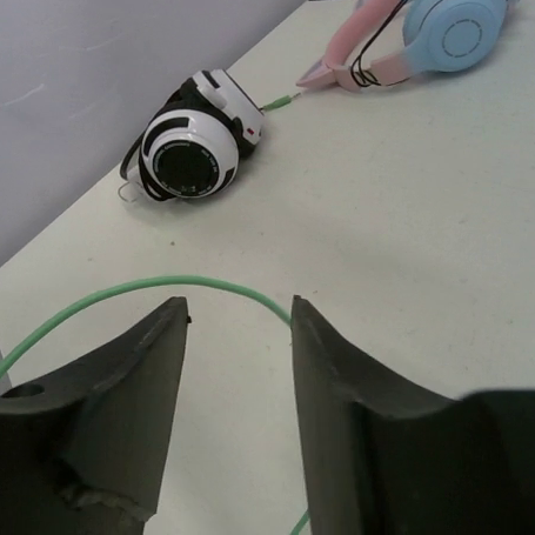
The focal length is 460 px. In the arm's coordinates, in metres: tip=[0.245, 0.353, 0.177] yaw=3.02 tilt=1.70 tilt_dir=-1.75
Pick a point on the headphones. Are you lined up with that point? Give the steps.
Headphones: pixel (192, 146)
Where the gripper would land if it went straight down: (369, 486)
Offset right in the image ≈ -0.097 m
Offset up in the image ≈ 0.293 m
Image right, in the arm's axes = (cos(yaw), sin(yaw)) = (cos(3.02), sin(3.02)) = (-0.993, 0.121)
Image up, in the arm's axes = (-sin(yaw), cos(yaw)) = (-0.121, -0.993)
Move = offset right · image right + offset up · image up = -0.097 · (-0.993, 0.121) + 0.293 · (-0.121, -0.993) = (0.061, -0.303) m
Target = tip + move = (0.245, 0.353) + (0.061, -0.303) = (0.306, 0.050) m
Length of the move = √(0.061² + (-0.303)²) = 0.309 m
Lined up (within 0.02 m)? 0.309 ≥ 0.02, so no
